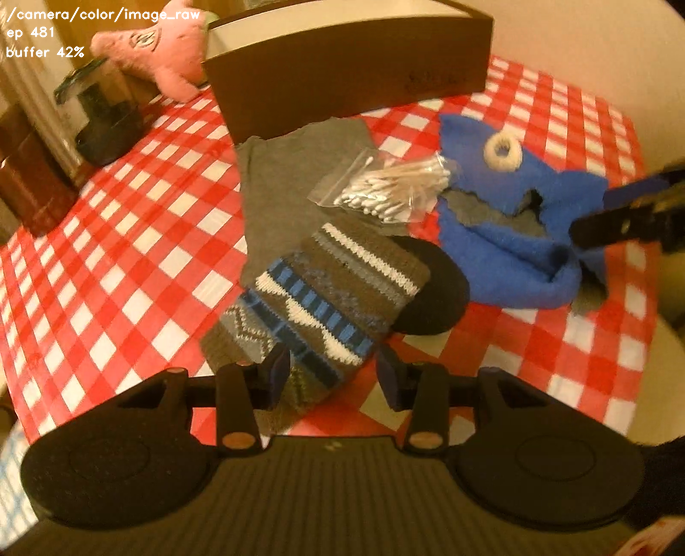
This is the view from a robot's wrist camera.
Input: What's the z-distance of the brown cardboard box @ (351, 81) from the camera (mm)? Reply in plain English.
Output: The depth of the brown cardboard box @ (351, 81) is 307 millimeters.
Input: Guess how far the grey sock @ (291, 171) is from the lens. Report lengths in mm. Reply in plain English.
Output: The scene depth at the grey sock @ (291, 171) is 295 millimeters.
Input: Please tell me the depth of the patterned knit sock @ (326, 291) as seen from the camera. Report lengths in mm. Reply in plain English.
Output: In this image, the depth of the patterned knit sock @ (326, 291) is roughly 199 millimeters.
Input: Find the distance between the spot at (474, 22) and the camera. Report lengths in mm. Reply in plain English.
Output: From the lens, the spot at (474, 22) is about 260 millimeters away.
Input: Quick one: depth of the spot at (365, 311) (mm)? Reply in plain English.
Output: The distance between the lens and the spot at (365, 311) is 186 millimeters.
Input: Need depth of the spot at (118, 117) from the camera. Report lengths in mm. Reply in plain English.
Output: The camera sees the spot at (118, 117) at a depth of 356 millimeters.
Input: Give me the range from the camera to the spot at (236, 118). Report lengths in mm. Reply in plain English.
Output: The spot at (236, 118) lies at roughly 304 millimeters from the camera.
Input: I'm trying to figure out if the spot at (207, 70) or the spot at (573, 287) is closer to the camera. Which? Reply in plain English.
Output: Of the spot at (207, 70) and the spot at (573, 287), the camera is closer to the spot at (573, 287).
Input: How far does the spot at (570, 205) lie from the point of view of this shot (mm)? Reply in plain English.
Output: From the lens, the spot at (570, 205) is about 206 millimeters away.
